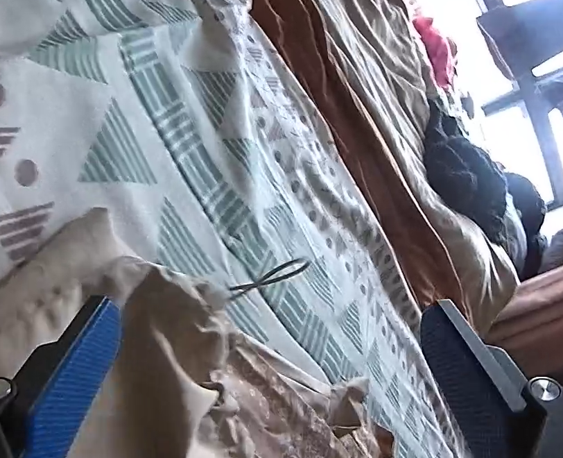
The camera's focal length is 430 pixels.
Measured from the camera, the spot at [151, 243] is 26.7 centimetres away.
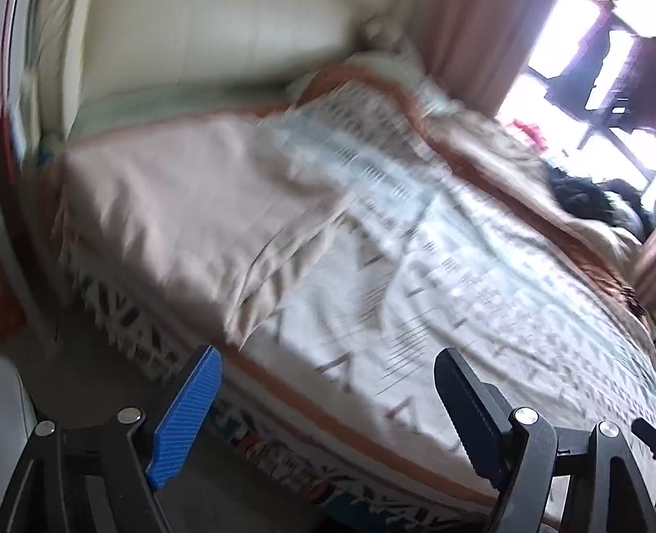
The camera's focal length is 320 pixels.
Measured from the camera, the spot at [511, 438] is 6.9 centimetres away.
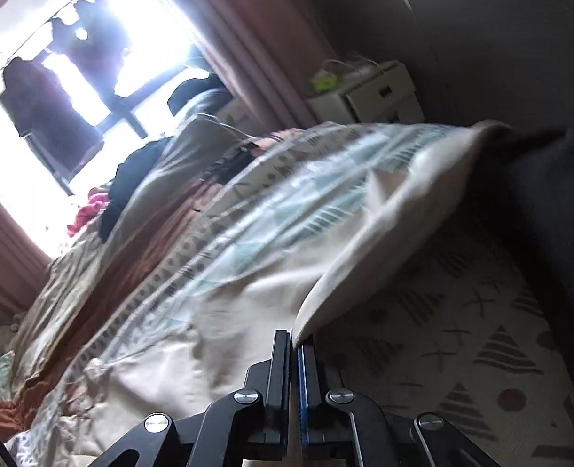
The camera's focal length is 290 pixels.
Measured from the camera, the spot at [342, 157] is 50.9 centimetres away.
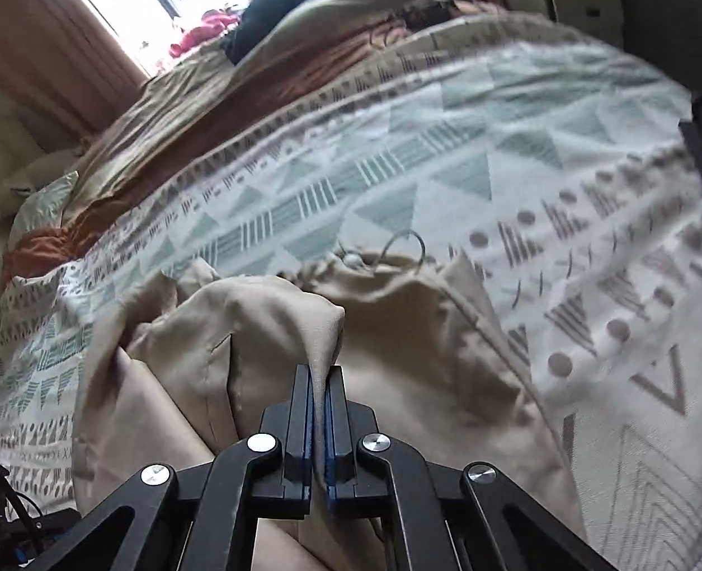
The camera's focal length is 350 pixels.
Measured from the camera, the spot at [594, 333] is 19.1 centimetres away.
